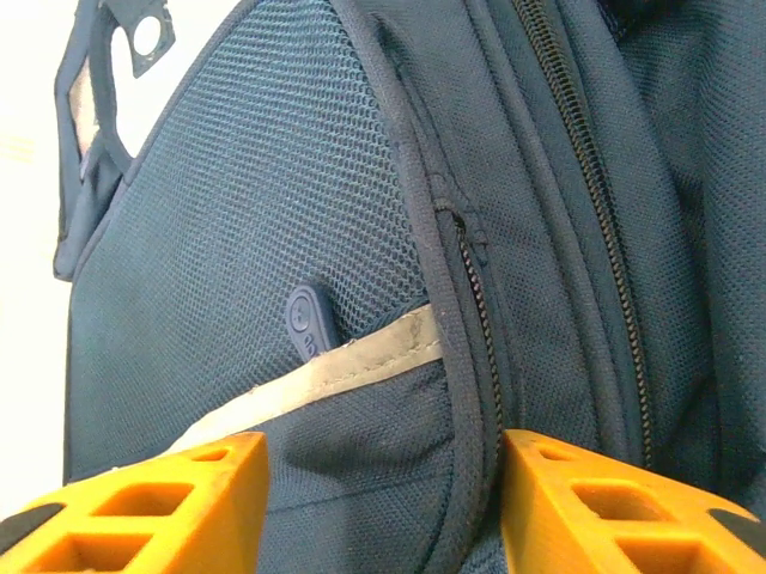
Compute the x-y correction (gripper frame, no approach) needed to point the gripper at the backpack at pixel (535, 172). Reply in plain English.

Move the gripper 1.1 inches to the right and 2.1 inches up.

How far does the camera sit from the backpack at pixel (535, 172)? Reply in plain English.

The backpack sits about 3.6 inches away.

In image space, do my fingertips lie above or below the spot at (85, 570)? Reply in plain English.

In the image, the fingertips are above the spot at (85, 570).

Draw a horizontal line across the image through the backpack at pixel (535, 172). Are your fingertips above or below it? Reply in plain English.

The fingertips appear below the backpack at pixel (535, 172) in the image.

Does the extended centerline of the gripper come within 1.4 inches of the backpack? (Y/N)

N

